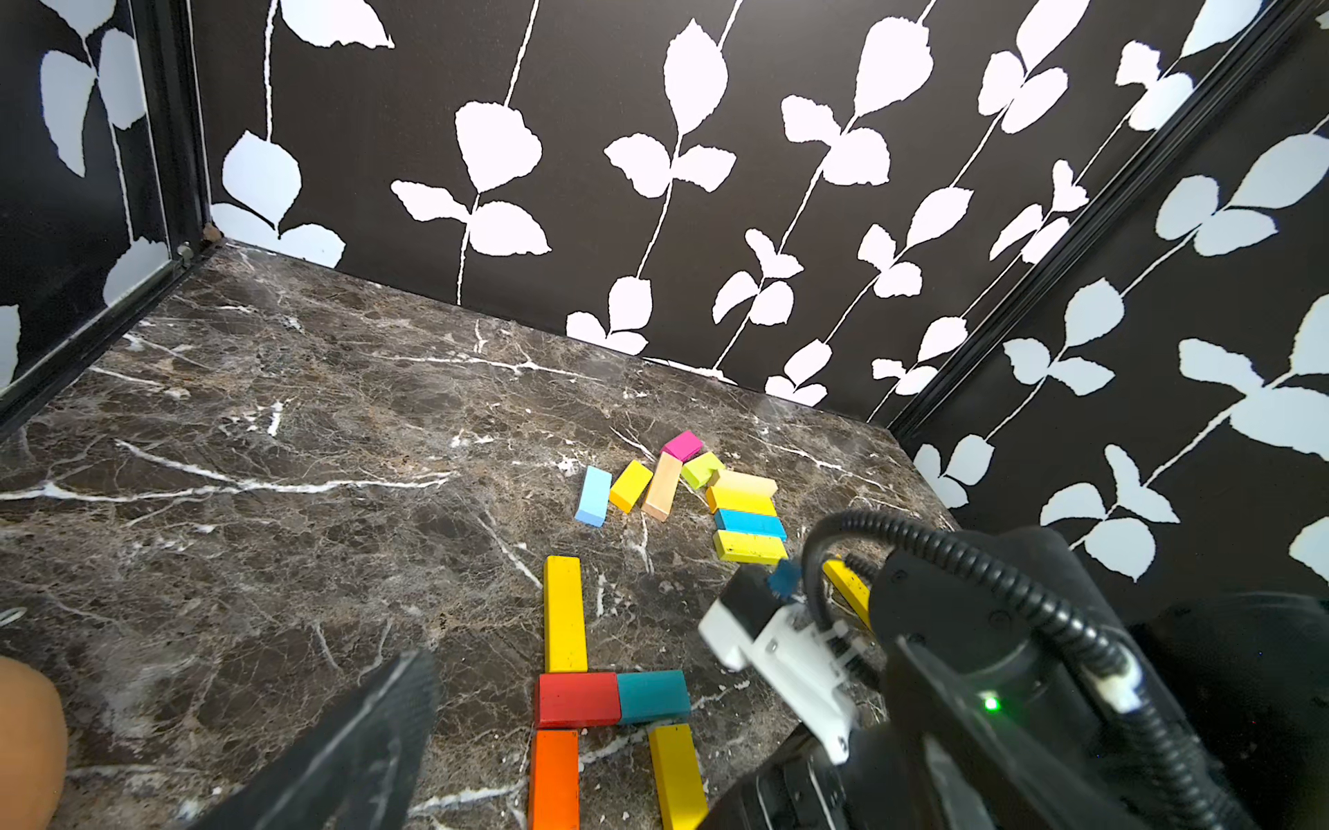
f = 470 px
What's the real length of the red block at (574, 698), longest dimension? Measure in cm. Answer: 6 cm.
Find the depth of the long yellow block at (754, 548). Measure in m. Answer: 0.53 m.
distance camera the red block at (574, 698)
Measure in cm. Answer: 33 cm.
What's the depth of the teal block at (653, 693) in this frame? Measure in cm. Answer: 36 cm.
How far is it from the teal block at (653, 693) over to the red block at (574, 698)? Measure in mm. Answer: 63 mm.
